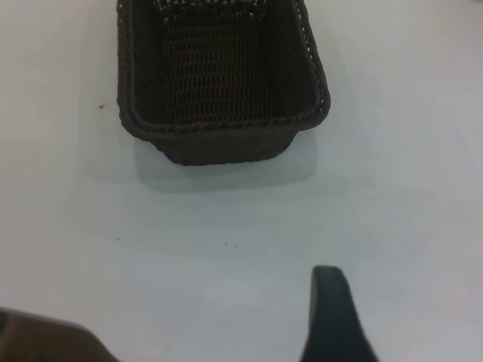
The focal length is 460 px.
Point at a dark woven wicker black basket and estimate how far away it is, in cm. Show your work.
Location: (227, 124)
Edge pixels: (118, 82), (327, 82)
Apparent size = 327 - 118 = 209 px
Physical size ≈ 19.7 cm
Depth = focal length * physical size / apparent size = 460 * 19.7 / 209 = 43.4 cm
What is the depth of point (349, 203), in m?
0.502
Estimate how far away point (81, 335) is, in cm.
41.7
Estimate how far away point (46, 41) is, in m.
0.597
